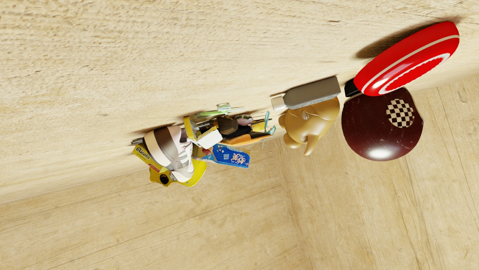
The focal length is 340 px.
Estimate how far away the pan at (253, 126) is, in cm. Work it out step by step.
Opposite edges: (200, 129), (264, 128)
Physical size across the view ≈ 22.7 cm
Size in the image = √((264 − 200)² + (129 − 128)²) = 64 px
Distance from the camera = focal length × physical size / size in the image = 340 × 22.7 / 64 = 120.6 cm
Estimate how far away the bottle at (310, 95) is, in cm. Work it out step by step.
Opposite edges: (271, 104), (339, 85)
Physical size across the view ≈ 18.7 cm
Size in the image = √((339 − 271)² + (104 − 85)²) = 71 px
Distance from the camera = focal length × physical size / size in the image = 340 × 18.7 / 71 = 89.5 cm
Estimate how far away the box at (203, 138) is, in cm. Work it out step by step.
Opposite edges: (184, 125), (222, 138)
Physical size across the view ≈ 11.3 cm
Size in the image = √((222 − 184)² + (138 − 125)²) = 40 px
Distance from the camera = focal length × physical size / size in the image = 340 × 11.3 / 40 = 96.1 cm
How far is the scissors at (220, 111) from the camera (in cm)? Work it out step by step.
Opposite edges: (194, 116), (242, 107)
Physical size across the view ≈ 13.1 cm
Size in the image = √((242 − 194)² + (116 − 107)²) = 49 px
Distance from the camera = focal length × physical size / size in the image = 340 × 13.1 / 49 = 90.9 cm
